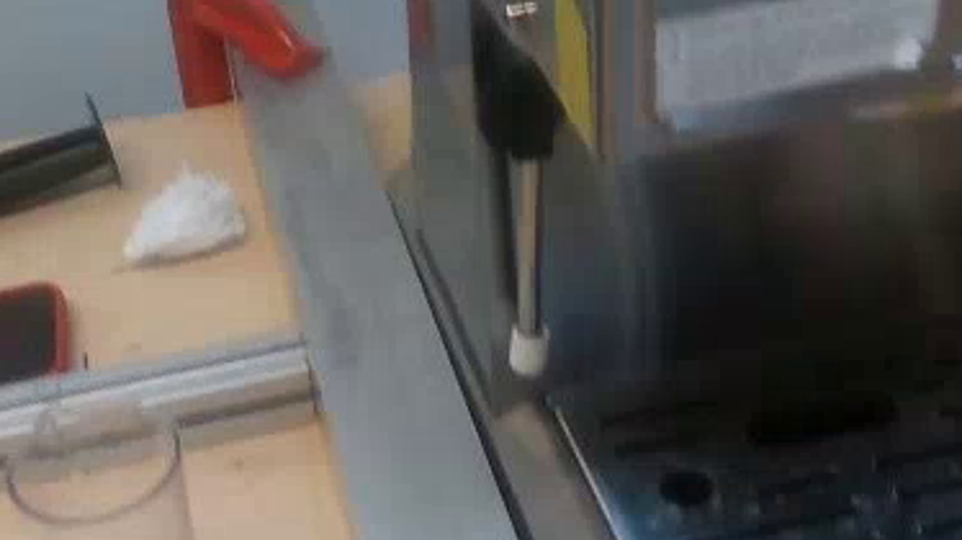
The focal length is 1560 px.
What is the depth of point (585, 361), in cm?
54.7
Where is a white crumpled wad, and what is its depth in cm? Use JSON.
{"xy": [186, 217], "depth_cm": 73.0}
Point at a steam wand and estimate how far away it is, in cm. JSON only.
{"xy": [526, 222], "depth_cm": 50.1}
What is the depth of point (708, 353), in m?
0.56
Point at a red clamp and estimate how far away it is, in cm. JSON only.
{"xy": [225, 21], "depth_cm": 79.9}
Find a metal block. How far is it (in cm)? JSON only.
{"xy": [366, 351], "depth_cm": 59.0}
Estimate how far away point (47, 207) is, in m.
0.79
